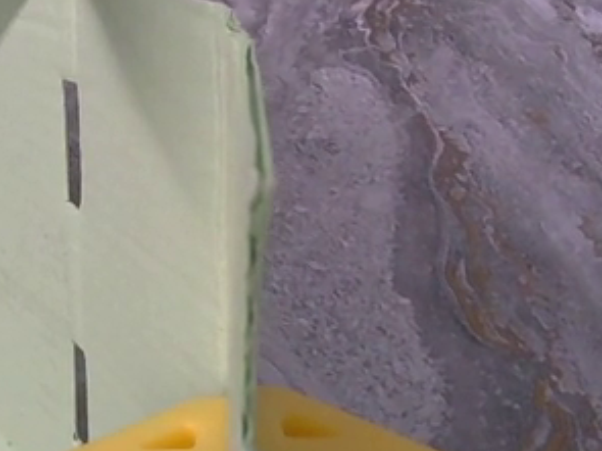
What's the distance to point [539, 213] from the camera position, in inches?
11.2
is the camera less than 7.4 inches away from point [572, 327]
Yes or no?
no
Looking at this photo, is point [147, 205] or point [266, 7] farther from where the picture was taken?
point [266, 7]
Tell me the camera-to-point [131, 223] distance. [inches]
4.4
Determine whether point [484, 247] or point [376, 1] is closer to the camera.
point [484, 247]
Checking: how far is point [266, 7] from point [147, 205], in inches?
9.7
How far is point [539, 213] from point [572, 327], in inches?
1.7
